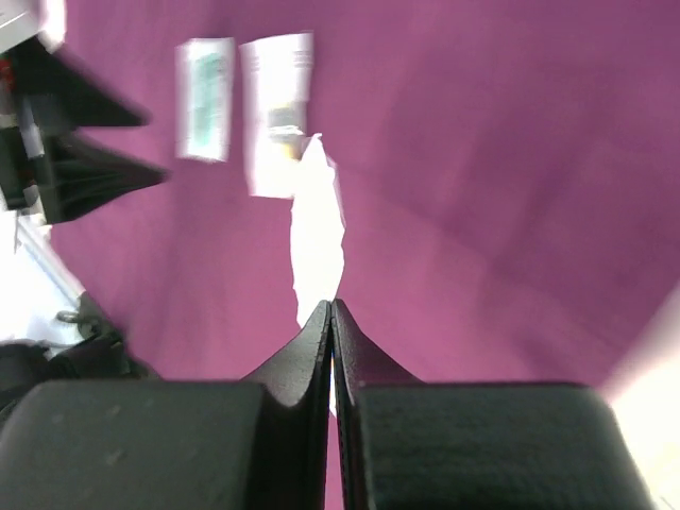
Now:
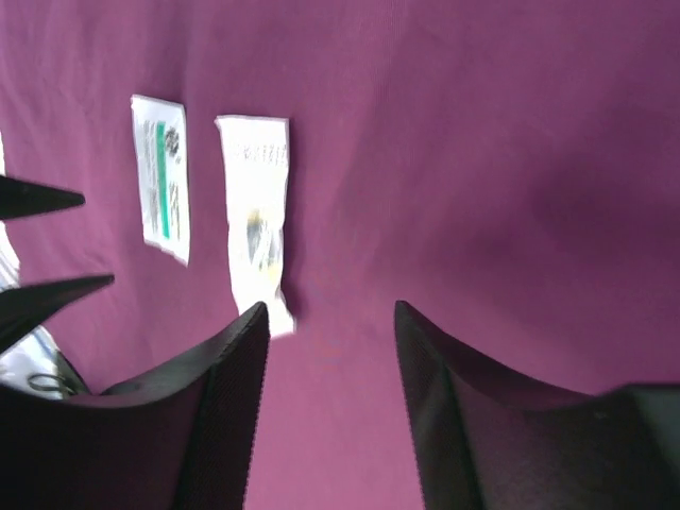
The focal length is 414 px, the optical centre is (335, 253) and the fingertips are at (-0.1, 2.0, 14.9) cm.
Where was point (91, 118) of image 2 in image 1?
[150, 66]
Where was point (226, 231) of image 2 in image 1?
[256, 126]
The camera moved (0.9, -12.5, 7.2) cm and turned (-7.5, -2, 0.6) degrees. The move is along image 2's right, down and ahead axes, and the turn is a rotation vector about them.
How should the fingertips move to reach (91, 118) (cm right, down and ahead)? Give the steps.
In image 1: (150, 66)
Lens distortion: small
Corrected for the turn = (150, 66) rotated by (7.5, 2, -0.6) degrees = (152, 2)
Shift in y = 2 - 118 = -116 px
Pixels from centre = 2 - 253 = -251 px
Depth = (focal length * move down - pixels from centre * move ahead) / shift = (414 * (-12.5) - (-251) * 7.2) / (-116) = (-5175 - (-1807.2)) / (-116) = -3367.8 / (-116) = 29.0 cm
Right of the camera ≈ -17.3 cm
Down from the camera ≈ -9.6 cm
Offset = (right, down, depth) - fingertips = (-17.3, -9.6, 29.0) - (-0.1, 2.0, 14.9) = (-17.2, -11.6, 14.1) cm
Between the fingers? no
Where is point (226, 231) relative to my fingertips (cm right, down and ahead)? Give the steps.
In image 1: (256, 126)
Lens distortion: small
Corrected for the turn = (256, 126) rotated by (7.5, 2, -0.6) degrees = (266, 66)
Shift in y = 66 - 231 = -165 px
Pixels from centre = 66 - 253 = -187 px
Depth = (focal length * move down - pixels from centre * move ahead) / shift = (414 * (-12.5) - (-187) * 7.2) / (-165) = (-5175 - (-1346.4)) / (-165) = -3828.6 / (-165) = 23.2 cm
Right of the camera = (x - centre x) * depth / focal length = (226 - 335) * 23.2 / 414 = -6.1 cm
Down from the camera = (y - centre y) * depth / focal length = (231 - 253) * 23.2 / 414 = -1.2 cm
Offset = (right, down, depth) - fingertips = (-6.1, -1.2, 23.2) - (-0.1, 2.0, 14.9) = (-6.0, -3.2, 8.3) cm
Between the fingers? no
